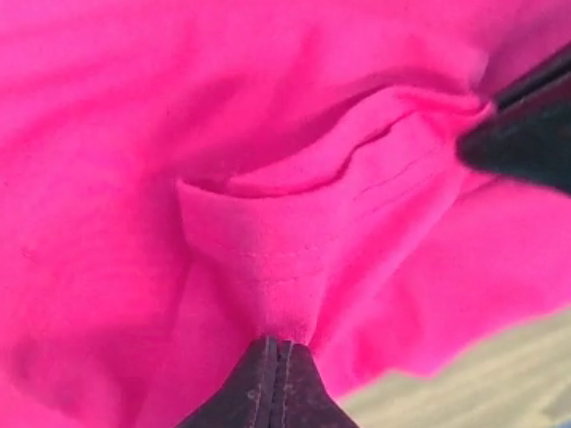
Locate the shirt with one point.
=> (31, 132)
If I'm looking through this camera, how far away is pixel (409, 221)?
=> About 223 millimeters
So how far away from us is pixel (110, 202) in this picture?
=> About 192 millimeters
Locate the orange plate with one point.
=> Not found
